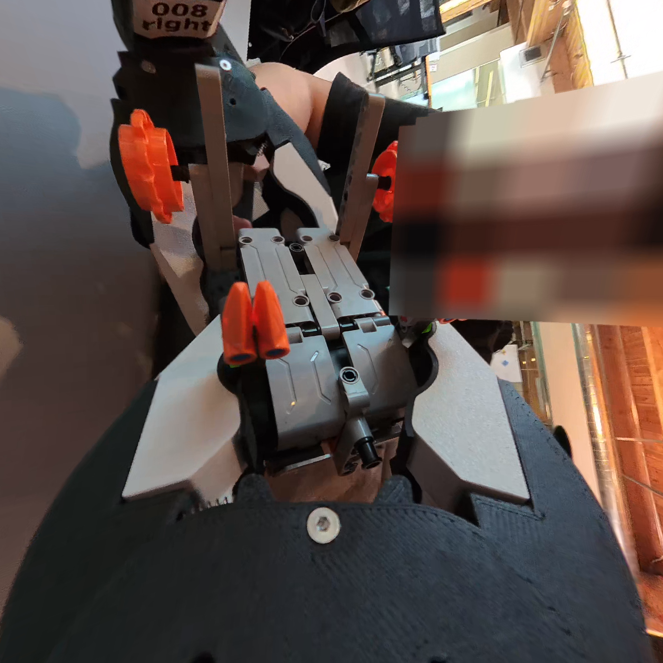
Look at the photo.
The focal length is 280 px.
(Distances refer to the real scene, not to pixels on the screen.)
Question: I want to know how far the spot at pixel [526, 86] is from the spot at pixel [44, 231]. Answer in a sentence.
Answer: The distance of the spot at pixel [526, 86] from the spot at pixel [44, 231] is about 726.8 cm.

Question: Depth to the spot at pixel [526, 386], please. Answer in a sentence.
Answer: From where the picture was taken, the spot at pixel [526, 386] is about 494.6 cm away.

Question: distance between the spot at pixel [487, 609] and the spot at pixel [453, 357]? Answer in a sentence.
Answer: distance from the spot at pixel [487, 609] to the spot at pixel [453, 357] is roughly 6.7 cm

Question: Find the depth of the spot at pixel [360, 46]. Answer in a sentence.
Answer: In camera coordinates, the spot at pixel [360, 46] has a depth of 100.8 cm.

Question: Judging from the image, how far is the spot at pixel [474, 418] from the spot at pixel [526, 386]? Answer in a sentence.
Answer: The 3D distance between the spot at pixel [474, 418] and the spot at pixel [526, 386] comes to 603.0 cm.

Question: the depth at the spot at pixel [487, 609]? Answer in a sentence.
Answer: The estimated depth of the spot at pixel [487, 609] from the camera is 4.1 cm.

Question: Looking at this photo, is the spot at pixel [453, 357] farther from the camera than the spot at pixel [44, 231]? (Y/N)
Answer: N.

